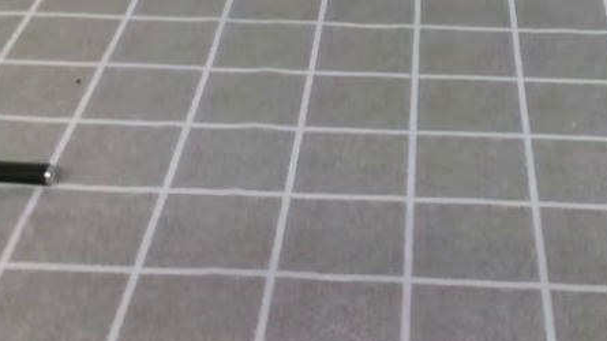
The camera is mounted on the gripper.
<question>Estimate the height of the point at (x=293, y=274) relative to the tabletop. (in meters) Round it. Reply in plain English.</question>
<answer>The point at (x=293, y=274) is 0.00 m above the tabletop.</answer>
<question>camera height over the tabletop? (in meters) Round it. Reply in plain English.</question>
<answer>The camera is 0.24 m above the tabletop.</answer>
